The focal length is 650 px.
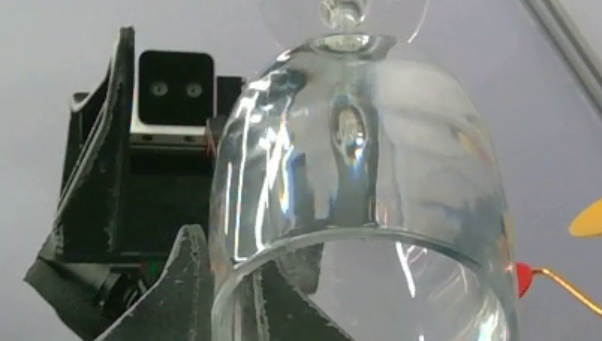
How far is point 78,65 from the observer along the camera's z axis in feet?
2.686

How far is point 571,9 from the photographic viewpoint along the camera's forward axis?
36.32 inches

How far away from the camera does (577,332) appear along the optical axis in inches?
36.94

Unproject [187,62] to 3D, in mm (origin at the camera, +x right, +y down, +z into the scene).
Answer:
(-61, -58, 342)

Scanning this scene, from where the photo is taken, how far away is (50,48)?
31.97 inches

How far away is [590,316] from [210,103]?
0.789 m

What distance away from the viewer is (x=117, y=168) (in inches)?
8.27

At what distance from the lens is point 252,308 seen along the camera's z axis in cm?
9.8

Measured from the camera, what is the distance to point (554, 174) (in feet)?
3.105

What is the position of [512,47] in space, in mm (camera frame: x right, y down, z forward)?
(295, -174, 940)

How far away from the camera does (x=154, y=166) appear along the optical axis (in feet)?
0.962

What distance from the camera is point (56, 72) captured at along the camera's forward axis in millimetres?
813

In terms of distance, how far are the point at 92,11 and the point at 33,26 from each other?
0.078 m

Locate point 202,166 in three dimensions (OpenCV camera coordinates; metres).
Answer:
(-0.046, -0.002, 0.299)
